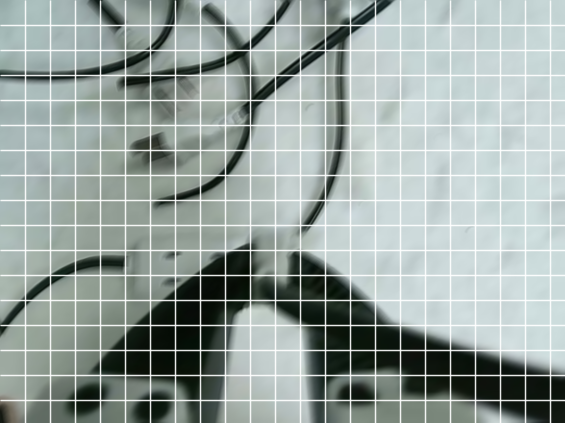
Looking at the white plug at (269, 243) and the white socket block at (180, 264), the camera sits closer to the white plug.
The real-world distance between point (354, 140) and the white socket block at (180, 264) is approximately ten centimetres.
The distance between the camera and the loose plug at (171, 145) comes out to eighteen centimetres.
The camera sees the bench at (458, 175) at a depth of nineteen centimetres.
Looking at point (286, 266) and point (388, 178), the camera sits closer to point (286, 266).
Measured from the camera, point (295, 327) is nineteen centimetres away.
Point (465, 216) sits nineteen centimetres from the camera.
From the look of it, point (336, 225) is nineteen centimetres from the camera.
